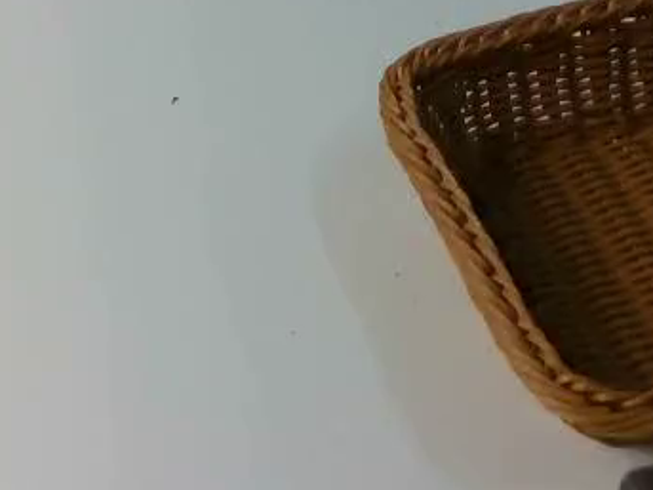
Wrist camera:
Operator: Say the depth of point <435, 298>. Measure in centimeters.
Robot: About 50.5 cm
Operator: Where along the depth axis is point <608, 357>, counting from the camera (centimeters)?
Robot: About 47.2 cm
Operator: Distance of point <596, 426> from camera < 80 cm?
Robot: Yes
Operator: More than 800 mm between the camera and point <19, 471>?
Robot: No
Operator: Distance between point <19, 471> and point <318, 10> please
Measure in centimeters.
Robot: About 30.4 cm
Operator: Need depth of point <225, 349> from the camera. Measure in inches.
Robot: About 19.4 in
